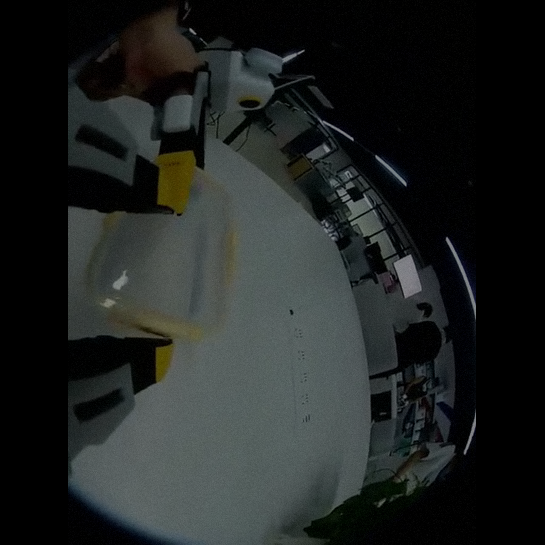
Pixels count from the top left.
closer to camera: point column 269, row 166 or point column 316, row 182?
point column 269, row 166
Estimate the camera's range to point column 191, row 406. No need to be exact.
136 millimetres
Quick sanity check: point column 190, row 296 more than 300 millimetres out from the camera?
no
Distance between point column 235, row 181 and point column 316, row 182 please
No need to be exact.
4255 millimetres
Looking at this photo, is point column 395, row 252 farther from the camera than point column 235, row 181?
yes
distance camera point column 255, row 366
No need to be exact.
219 millimetres
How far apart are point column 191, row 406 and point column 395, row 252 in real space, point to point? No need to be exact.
4241 millimetres
